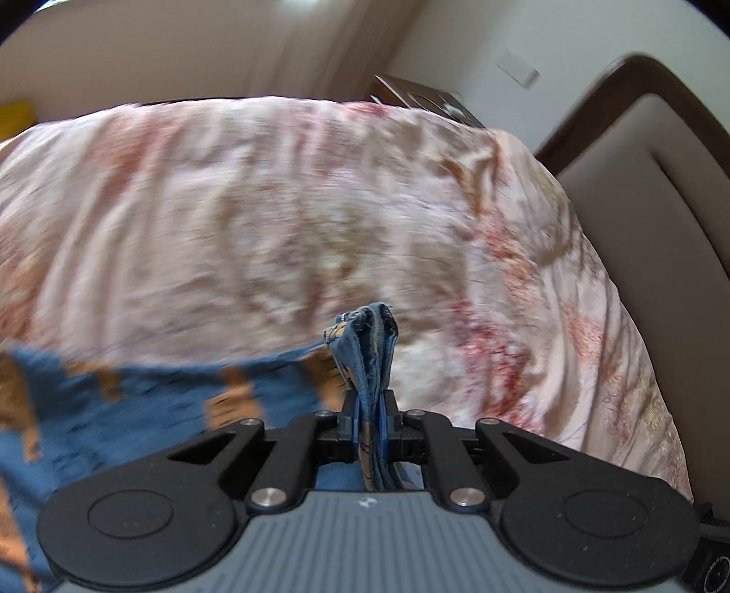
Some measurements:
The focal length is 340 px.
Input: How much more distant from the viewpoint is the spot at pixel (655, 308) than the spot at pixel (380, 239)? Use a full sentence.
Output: Depth-wise, the spot at pixel (655, 308) exceeds the spot at pixel (380, 239) by 21.8 centimeters.
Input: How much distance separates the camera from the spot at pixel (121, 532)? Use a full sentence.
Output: In camera coordinates, the spot at pixel (121, 532) has a depth of 4.0 centimeters.
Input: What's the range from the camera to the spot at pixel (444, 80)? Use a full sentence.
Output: The image puts the spot at pixel (444, 80) at a depth of 116.8 centimeters.
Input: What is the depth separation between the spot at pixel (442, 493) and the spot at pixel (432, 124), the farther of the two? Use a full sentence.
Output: The spot at pixel (432, 124) is farther from the camera than the spot at pixel (442, 493) by 46.1 centimeters.
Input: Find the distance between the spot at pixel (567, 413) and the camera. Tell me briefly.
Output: The depth of the spot at pixel (567, 413) is 38.3 centimeters.
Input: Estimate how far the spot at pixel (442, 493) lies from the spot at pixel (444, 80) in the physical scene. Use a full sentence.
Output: The segment joining the spot at pixel (444, 80) and the spot at pixel (442, 493) has a length of 155.2 centimeters.
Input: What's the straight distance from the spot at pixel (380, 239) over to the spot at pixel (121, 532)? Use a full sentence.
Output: The actual distance between the spot at pixel (380, 239) and the spot at pixel (121, 532) is close to 36.2 centimeters.
